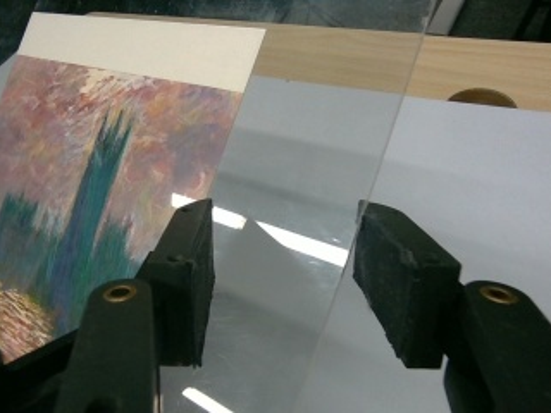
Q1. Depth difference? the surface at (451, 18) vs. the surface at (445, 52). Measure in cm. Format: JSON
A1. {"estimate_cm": 89.1}

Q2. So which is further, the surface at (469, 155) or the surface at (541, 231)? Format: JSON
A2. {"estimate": "surface at (469, 155)"}

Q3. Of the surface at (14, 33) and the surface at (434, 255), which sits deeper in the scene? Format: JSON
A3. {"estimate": "surface at (14, 33)"}

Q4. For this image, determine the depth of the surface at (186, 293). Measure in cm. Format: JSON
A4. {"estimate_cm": 7.1}

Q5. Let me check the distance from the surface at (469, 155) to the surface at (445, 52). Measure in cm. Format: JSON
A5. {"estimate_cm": 13.1}

